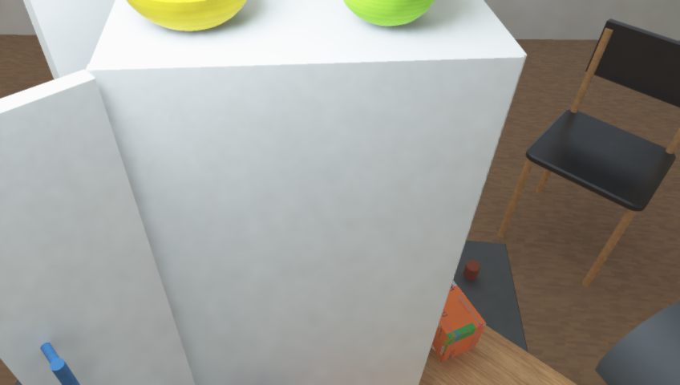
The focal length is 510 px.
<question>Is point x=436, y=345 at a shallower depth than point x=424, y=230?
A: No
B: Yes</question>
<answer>A</answer>
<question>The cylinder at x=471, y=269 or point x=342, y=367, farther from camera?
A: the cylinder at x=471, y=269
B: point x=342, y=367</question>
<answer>A</answer>
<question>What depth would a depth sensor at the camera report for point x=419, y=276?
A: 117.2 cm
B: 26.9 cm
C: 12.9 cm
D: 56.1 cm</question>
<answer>D</answer>
